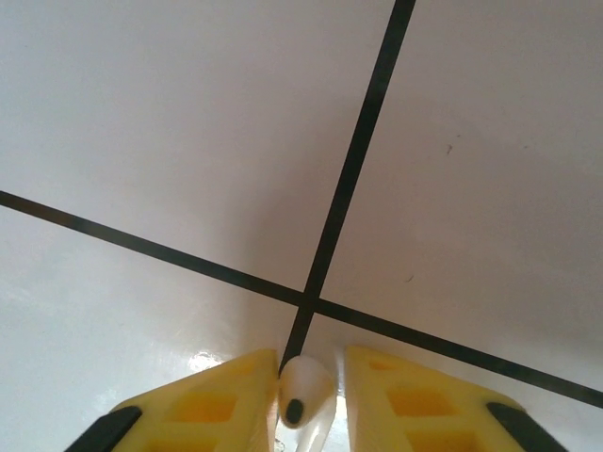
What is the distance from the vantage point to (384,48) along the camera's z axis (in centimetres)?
7.7

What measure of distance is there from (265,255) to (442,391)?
0.05 metres

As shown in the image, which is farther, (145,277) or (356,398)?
(145,277)

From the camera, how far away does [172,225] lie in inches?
3.62

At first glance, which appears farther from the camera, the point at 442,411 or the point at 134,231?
the point at 134,231

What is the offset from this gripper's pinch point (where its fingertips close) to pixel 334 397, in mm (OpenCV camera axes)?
(6, 8, 2)

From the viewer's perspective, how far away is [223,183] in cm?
8.8

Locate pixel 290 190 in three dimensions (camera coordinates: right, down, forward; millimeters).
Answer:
(-2, -9, 86)

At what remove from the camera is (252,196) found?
0.09 meters

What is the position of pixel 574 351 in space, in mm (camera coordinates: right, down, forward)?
(62, 28, 84)

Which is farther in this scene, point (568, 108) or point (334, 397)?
point (334, 397)

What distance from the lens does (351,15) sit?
76mm

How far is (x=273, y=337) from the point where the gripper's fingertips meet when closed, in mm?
12

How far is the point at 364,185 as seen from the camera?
0.273 ft

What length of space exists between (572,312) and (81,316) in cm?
12.3

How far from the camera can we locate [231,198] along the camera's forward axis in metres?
0.09

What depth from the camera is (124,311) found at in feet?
0.33

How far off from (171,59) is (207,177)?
0.03 m

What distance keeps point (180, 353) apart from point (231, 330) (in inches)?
0.65

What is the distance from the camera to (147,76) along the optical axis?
85mm

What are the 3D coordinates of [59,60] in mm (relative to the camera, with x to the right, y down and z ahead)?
(-57, -40, 87)

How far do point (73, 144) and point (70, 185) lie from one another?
1.0cm

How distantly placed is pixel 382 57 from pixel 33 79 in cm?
8.3

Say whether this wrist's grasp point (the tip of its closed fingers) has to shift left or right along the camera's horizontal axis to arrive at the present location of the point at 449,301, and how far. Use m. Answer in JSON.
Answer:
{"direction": "right", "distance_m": 0.032}
